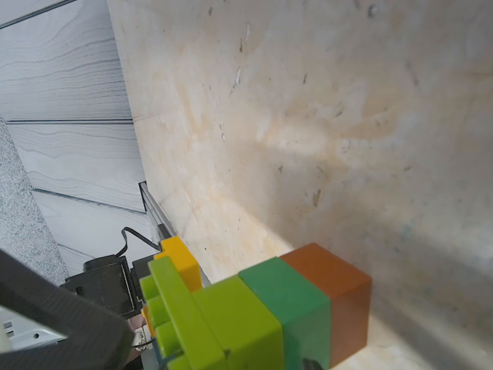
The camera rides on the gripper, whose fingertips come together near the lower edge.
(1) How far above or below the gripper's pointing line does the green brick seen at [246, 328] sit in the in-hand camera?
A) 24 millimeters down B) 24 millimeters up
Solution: B) 24 millimeters up
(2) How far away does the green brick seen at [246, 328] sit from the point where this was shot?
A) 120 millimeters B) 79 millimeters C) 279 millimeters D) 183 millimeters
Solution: B) 79 millimeters
